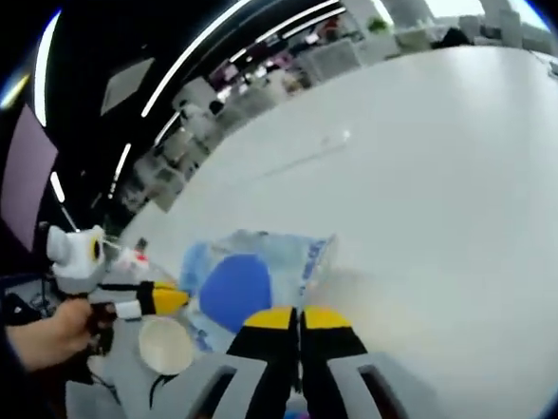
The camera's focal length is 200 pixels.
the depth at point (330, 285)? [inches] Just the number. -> 6.0
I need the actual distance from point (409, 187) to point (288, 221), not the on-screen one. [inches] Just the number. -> 5.6
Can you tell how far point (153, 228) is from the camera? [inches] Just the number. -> 72.0
